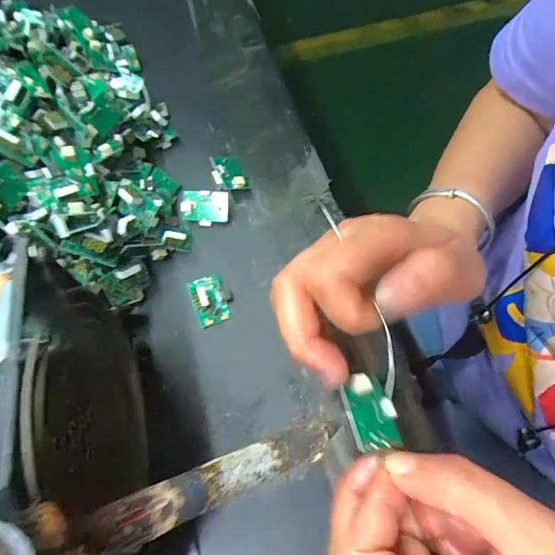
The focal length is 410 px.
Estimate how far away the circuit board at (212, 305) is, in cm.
26.4
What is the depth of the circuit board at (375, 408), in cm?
17.9
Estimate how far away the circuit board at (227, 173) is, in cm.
30.2
